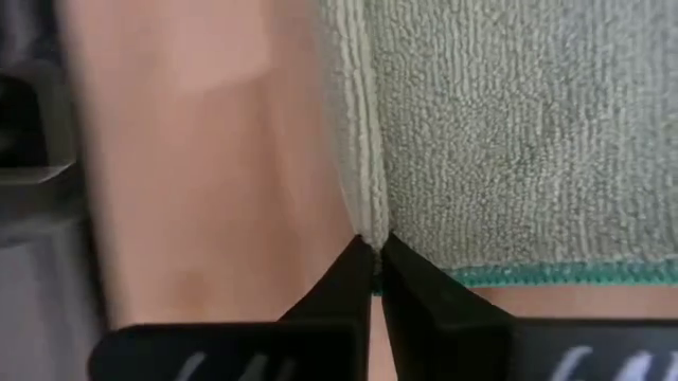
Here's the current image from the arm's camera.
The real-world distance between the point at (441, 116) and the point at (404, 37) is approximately 2.5cm.
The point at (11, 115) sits 11.8cm from the camera.
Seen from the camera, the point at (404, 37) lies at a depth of 9.8cm.
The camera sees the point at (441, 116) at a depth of 10.0cm.
